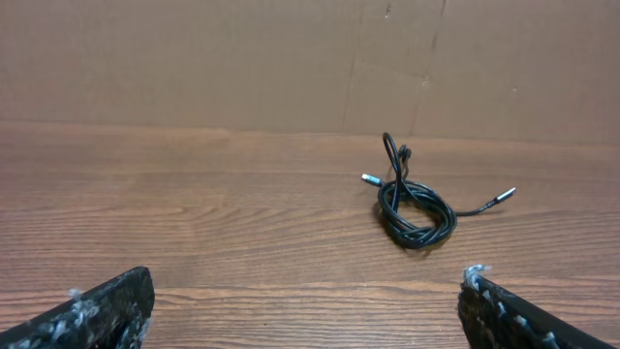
**Between pixel (216, 231) and pixel (349, 69), which is at greater depth?**
I'd go with pixel (349, 69).

**Taking depth into account, what's the distance between pixel (25, 99) and pixel (576, 290)?**
~32.6 in

**If you stretched a string from pixel (216, 231) straight to pixel (266, 63), how long would it be?**
roughly 12.9 in

**Can you see whether pixel (266, 63) or pixel (576, 290) is farther from the camera?**
Pixel (266, 63), I'd say.

**What distance is pixel (33, 32) from the camera at?**
That's 19.1 in.

**Measure the straight-line distance from pixel (33, 32) to pixel (349, 69).**
Straight line: 20.1 in.

